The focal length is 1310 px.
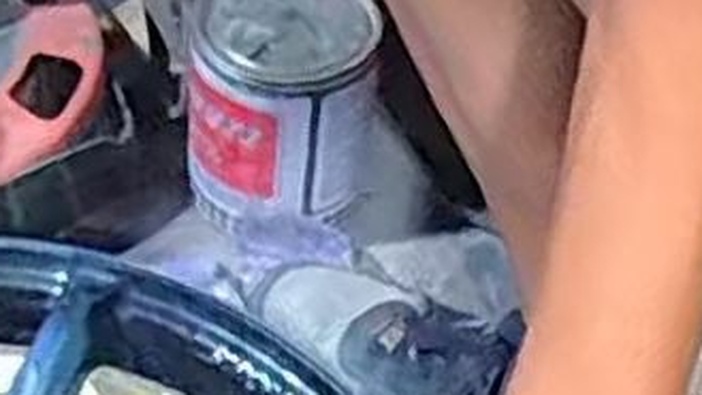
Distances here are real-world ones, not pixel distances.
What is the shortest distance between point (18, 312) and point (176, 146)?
276 mm

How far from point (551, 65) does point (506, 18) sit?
0.03 m

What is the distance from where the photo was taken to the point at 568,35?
1.779 ft

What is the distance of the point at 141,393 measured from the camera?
52.5 centimetres

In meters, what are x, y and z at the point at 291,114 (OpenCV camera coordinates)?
(-0.031, -0.044, 0.699)

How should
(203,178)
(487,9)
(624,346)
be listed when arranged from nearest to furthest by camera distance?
(624,346)
(487,9)
(203,178)

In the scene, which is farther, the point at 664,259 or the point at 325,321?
the point at 325,321

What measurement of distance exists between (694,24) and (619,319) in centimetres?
8.7

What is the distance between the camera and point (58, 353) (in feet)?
1.60

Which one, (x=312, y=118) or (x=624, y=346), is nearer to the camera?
(x=624, y=346)

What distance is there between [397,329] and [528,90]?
177 millimetres

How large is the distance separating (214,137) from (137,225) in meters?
0.08

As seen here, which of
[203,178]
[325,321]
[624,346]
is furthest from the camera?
[203,178]

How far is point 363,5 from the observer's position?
73.1cm

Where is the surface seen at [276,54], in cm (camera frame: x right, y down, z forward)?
(-3.9, -7.5, 69.3)

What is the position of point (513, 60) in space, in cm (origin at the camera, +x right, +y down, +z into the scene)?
(6.8, -5.7, 54.6)

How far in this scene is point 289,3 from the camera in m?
0.73

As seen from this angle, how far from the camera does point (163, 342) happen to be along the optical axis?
1.670ft

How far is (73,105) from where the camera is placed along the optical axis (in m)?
0.73

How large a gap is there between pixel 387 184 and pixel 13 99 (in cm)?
22.9

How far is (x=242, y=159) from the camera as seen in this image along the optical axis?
731 millimetres

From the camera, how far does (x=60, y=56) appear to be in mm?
746

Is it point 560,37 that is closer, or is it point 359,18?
point 560,37
